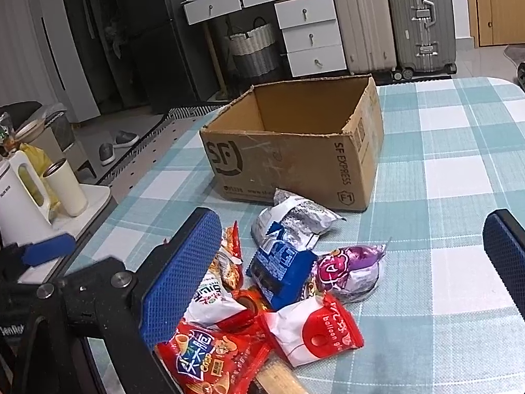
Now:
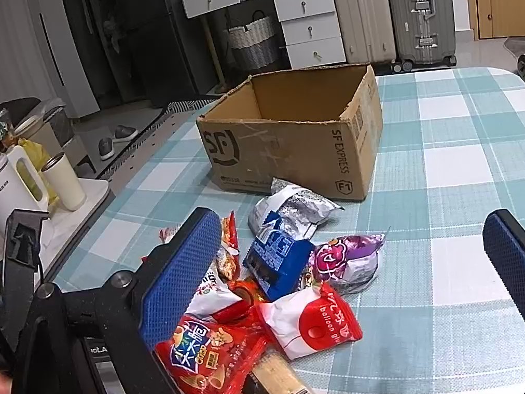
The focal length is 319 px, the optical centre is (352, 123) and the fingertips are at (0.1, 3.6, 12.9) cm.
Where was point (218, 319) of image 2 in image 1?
[223, 328]
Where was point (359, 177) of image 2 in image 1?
[361, 189]
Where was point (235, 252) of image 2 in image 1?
[239, 261]
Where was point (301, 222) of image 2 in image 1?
[304, 233]
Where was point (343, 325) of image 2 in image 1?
[345, 334]
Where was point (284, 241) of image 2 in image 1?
[287, 252]
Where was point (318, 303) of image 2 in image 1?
[321, 313]
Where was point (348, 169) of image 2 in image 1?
[350, 180]
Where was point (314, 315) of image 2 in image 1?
[317, 324]
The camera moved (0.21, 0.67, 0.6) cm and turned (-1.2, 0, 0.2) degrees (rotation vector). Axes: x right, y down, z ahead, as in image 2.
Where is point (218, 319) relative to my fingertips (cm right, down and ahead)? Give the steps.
Match in image 1: (223, 328)
Lens distortion: too large to triangulate
Estimated depth ~ 20.8 cm
Right of the camera ~ -10.9 cm
Down from the camera ~ 16.1 cm
Offset = (right, down, depth) - fingertips = (-10.9, 16.1, 20.8) - (0.1, 3.6, 12.9) = (-11.0, 12.5, 7.9) cm
Between the fingers? no
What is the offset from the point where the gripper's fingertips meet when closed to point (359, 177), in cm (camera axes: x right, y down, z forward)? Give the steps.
Match in image 1: (361, 189)
Lens distortion: small
With the camera's turn undone = (361, 189) rotated by (1.2, 0, -0.2) degrees = (361, 182)
Shift in y = 182 - 177 = 5 px, too small to triangulate
Estimated depth ~ 36.3 cm
Right of the camera ~ 0.9 cm
Down from the camera ~ 6.3 cm
Offset = (right, down, depth) - fingertips = (0.9, 6.3, 36.3) - (0.1, 3.6, 12.9) = (0.8, 2.7, 23.4) cm
Between the fingers? no
